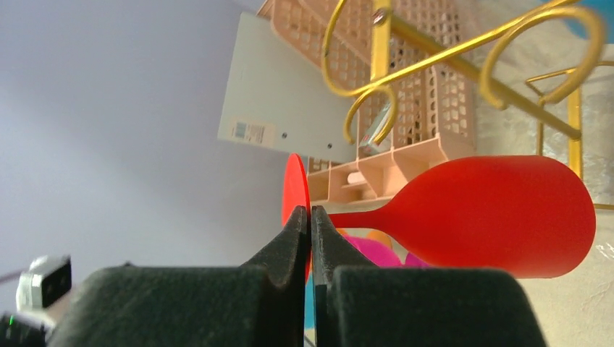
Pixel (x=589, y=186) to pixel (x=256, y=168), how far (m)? I'd say 0.631 meters.
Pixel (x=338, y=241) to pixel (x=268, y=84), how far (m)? I'd say 0.492 meters.
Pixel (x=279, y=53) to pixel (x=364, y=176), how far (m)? I'd say 0.266 meters.
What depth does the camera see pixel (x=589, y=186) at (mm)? Close to 344 millimeters.
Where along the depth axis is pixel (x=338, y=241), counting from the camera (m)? Roughly 0.098 meters from the viewpoint.
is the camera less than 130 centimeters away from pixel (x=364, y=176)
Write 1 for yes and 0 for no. 1
